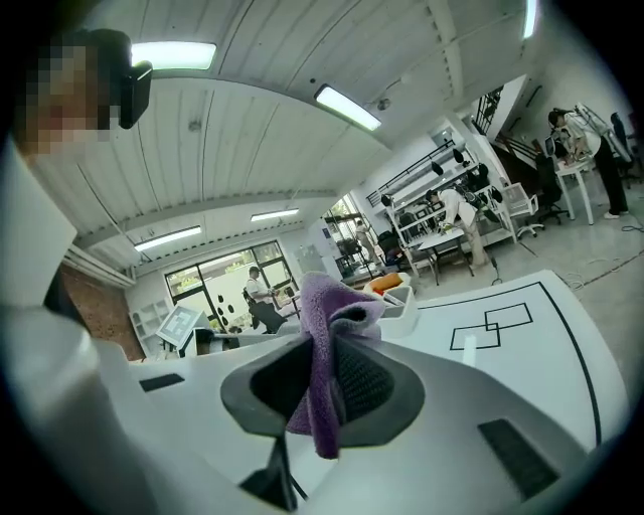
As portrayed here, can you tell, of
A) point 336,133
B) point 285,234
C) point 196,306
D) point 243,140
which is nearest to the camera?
point 243,140

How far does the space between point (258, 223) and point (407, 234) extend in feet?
13.048

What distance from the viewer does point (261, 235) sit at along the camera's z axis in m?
4.573

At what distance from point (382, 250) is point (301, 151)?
2.973 metres

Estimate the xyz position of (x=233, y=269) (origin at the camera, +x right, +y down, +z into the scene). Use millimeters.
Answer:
(-2704, 313, 4109)

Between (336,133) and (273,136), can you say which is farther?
(336,133)

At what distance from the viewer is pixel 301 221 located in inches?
206.43

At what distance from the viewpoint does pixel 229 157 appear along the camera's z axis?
166.8 cm

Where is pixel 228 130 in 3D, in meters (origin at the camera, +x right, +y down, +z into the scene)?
(-1.128, -1.507, 1.283)

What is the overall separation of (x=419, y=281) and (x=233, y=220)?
425.4cm

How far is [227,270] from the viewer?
399.9 cm

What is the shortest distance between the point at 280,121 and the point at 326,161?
1.438m

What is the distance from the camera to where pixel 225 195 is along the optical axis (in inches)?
92.71

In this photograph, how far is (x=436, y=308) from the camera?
0.378m

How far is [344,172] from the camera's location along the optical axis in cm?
350.2

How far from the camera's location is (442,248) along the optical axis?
89.72 inches

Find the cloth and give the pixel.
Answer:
[332, 311]

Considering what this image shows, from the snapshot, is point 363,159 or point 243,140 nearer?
point 243,140

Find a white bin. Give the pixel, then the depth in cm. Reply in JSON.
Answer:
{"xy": [401, 291], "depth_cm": 43.4}
